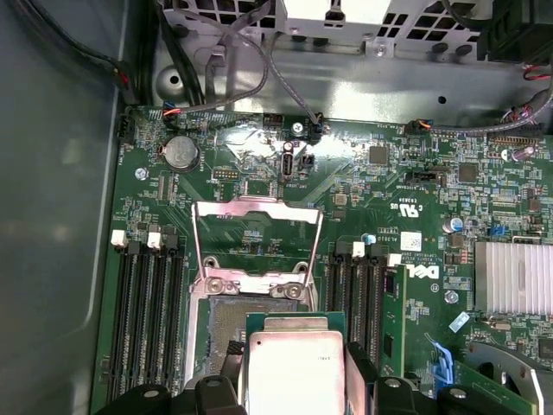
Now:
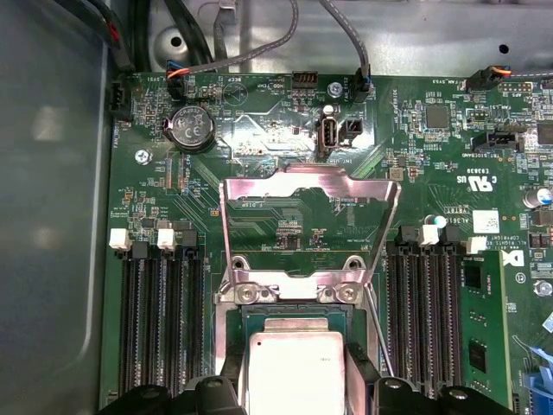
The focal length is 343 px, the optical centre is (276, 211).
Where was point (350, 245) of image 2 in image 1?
[300, 253]
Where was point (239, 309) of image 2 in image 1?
[209, 298]
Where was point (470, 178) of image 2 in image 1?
[401, 206]
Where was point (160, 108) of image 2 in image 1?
[157, 135]
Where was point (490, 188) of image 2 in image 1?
[416, 215]
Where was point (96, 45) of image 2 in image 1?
[110, 87]
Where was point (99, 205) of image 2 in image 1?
[105, 210]
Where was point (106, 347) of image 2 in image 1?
[103, 320]
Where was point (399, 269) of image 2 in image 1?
[336, 275]
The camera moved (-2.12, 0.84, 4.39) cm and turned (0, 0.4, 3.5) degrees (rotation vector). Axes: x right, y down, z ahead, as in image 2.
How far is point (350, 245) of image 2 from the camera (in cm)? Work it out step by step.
Same point in image 1: (300, 253)
Lens distortion: small
Without the rotation = (300, 253) rotated by (0, -0.4, -3.5) degrees = (300, 252)
Parallax in x = 300 − 350 = -50 px
Pixels from centre = 300 − 276 = 24 px
Depth = (focal length × move right − pixels from centre × move ahead) ÷ parallax = (343 × (-2.12) − 24 × 4.39) ÷ (-50) = (-727.16 − 105.36) ÷ (-50) = -832.52 ÷ (-50) = 16.7 cm
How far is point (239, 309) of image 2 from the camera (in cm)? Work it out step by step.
Same point in image 1: (209, 298)
Lens distortion: small
Without the rotation = (209, 298) rotated by (0, -0.4, -3.5) degrees = (212, 302)
Parallax in x = 212 − 239 = -27 px
Pixels from centre = 212 − 276 = -64 px
Depth = (focal length × move right − pixels from centre × move ahead) ÷ parallax = (343 × (-2.12) − (-64) × 4.39) ÷ (-27) = (-727.16 − (-280.96)) ÷ (-27) = -446.2 ÷ (-27) = 16.5 cm
